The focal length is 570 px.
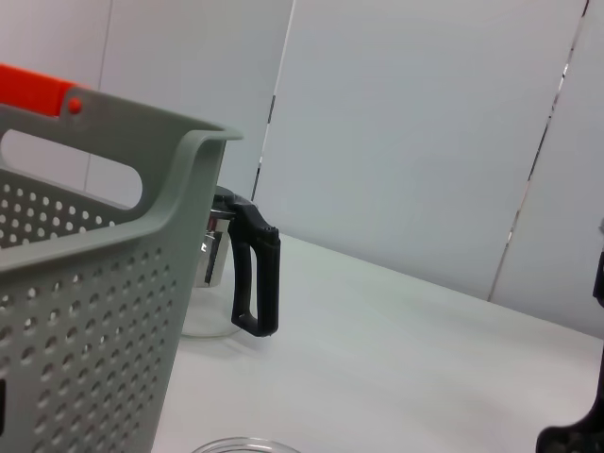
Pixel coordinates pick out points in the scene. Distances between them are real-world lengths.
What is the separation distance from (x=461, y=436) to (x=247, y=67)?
21.29 inches

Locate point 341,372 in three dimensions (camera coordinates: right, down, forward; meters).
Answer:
(0.039, 0.123, 0.496)

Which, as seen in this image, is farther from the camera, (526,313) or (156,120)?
(526,313)

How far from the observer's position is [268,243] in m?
0.46

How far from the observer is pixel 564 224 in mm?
784

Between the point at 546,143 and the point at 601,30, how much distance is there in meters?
0.15

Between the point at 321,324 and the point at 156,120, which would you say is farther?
the point at 321,324

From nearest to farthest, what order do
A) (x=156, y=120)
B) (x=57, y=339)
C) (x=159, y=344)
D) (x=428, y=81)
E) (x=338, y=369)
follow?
(x=57, y=339) < (x=159, y=344) < (x=156, y=120) < (x=338, y=369) < (x=428, y=81)

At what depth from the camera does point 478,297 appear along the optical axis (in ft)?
2.74

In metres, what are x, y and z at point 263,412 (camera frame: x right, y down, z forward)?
(-0.022, 0.129, 0.408)

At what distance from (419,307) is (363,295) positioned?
0.237ft

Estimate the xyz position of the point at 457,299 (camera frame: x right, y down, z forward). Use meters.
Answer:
(0.220, 0.095, 0.784)

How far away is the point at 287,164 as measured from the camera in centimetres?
88.4

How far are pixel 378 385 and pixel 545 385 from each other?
0.649ft

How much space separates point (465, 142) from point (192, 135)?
24.91 inches

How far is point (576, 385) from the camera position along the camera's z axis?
1.955ft

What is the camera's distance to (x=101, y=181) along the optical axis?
1.901ft

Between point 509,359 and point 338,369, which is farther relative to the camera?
point 509,359

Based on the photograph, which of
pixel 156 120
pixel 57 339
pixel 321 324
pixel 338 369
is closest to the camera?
pixel 57 339

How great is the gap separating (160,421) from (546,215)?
615 millimetres

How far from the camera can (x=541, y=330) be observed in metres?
0.74

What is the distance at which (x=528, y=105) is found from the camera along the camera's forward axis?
77.0 cm

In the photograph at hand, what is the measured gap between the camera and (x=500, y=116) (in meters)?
0.78
